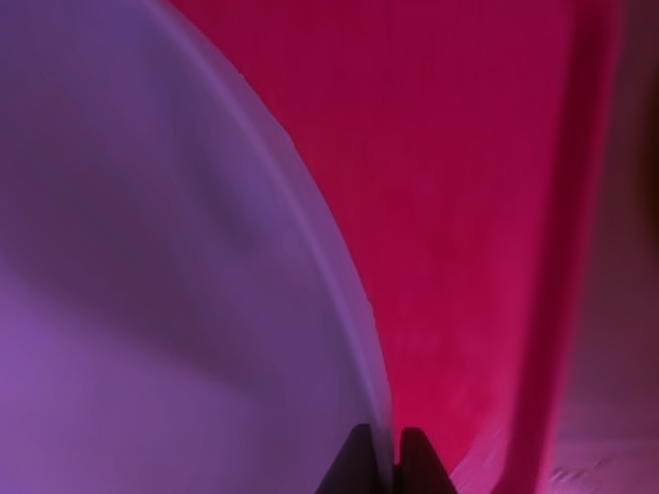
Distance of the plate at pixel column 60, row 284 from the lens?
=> 119 millimetres
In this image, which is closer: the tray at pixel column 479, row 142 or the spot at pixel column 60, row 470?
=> The spot at pixel column 60, row 470
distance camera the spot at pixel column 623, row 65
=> 234 millimetres
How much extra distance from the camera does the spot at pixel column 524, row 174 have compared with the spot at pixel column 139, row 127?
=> 130 millimetres
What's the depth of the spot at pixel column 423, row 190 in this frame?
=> 229 millimetres
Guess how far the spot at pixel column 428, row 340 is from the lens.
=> 236 millimetres
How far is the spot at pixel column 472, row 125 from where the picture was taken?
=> 229 millimetres
